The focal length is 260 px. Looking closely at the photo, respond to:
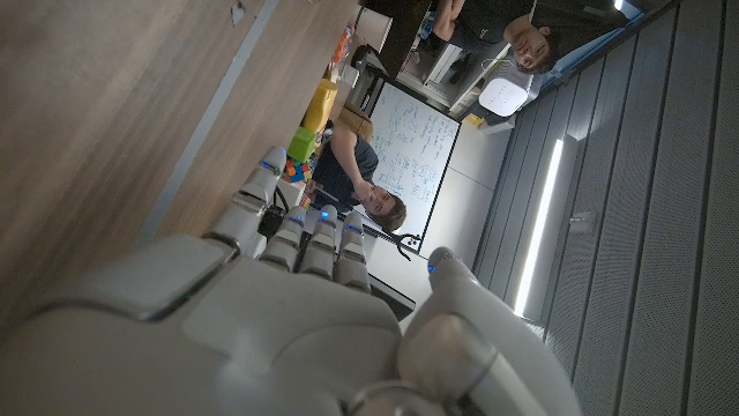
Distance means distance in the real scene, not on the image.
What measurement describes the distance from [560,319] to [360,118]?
1.545 meters

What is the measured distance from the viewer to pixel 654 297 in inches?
43.35

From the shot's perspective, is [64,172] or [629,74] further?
[629,74]

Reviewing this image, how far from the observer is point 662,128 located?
1335 millimetres

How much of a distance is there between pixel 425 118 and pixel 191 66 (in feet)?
7.113

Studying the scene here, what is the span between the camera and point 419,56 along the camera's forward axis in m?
2.272

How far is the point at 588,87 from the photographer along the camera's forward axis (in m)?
1.913

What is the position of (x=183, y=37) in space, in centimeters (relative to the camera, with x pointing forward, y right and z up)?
(15.8, -11.2, 10.1)

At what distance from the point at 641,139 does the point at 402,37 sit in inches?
61.18

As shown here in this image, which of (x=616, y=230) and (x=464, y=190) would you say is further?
(x=464, y=190)

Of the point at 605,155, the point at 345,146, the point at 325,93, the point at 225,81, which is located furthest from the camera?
the point at 605,155

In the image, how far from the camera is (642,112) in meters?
1.463

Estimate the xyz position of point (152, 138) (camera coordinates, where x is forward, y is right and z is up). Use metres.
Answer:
(0.168, -0.138, 0.046)

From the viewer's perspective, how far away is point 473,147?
246.3cm

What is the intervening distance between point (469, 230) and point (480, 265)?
30.3cm

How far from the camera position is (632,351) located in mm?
1097

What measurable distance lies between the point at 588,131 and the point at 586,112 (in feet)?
0.585

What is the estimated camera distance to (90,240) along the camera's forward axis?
0.154m

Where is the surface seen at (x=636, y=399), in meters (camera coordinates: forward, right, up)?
(1.029, 1.094, -0.686)

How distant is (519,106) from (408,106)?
0.817 m

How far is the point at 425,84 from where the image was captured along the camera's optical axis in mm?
2257

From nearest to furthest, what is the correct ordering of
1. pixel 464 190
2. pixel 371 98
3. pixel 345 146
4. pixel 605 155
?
pixel 345 146, pixel 605 155, pixel 371 98, pixel 464 190

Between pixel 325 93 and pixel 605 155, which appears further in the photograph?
pixel 605 155
